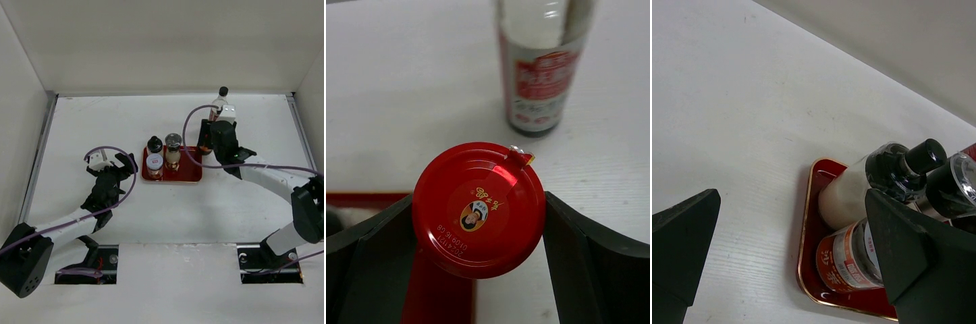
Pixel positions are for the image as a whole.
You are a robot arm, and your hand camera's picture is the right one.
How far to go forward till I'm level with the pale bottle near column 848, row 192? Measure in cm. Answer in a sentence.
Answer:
The remaining forward travel before the fingers are even with the pale bottle near column 848, row 192 is 7 centimetres.
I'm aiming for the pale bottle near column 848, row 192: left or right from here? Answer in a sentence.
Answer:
Relative to the gripper, the pale bottle near column 848, row 192 is on the right.
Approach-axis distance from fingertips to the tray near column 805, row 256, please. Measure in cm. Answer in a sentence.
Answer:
Looking down the gripper's axis, the fingertips are behind the tray near column 805, row 256 by 2 centimetres.
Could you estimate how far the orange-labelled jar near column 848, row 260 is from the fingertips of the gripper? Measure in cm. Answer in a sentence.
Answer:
From the fingertips, the distance to the orange-labelled jar near column 848, row 260 comes to 11 centimetres.
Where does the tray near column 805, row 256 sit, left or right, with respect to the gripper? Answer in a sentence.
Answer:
In the photo, the tray near column 805, row 256 is found to the right of the gripper.
